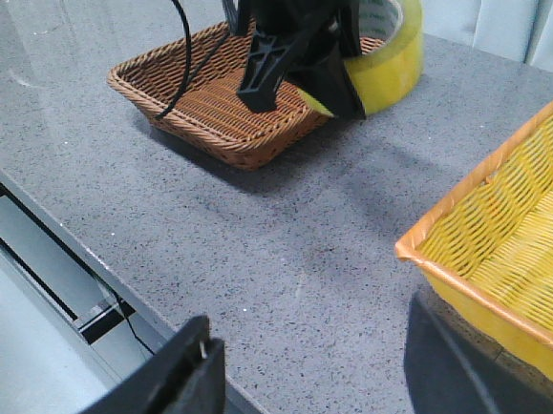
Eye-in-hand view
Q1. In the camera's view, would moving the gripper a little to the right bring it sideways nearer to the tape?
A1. Yes.

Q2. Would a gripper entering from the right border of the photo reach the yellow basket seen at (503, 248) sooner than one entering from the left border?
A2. Yes.

